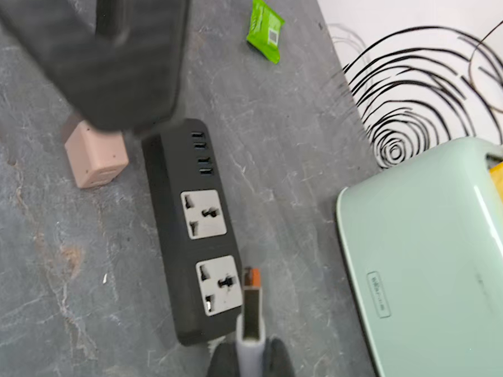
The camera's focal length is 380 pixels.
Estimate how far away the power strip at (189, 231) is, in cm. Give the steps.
Physical size ≈ 5.5 cm
Edge pixels: (159, 237), (231, 224)
Size in the image = sqrt((231 - 159)^2 + (237 - 224)^2) = 73 px
Distance from the camera = focal length * physical size / size in the image = 380 * 5.5 / 73 = 28.6 cm
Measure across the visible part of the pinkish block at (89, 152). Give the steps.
Physical size ≈ 4.0 cm
Edge pixels: (69, 159), (123, 143)
Size in the image = sqrt((123 - 69)^2 + (159 - 143)^2) = 56 px
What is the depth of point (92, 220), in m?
0.264
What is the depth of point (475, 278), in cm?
29.9
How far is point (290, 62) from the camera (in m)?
0.521
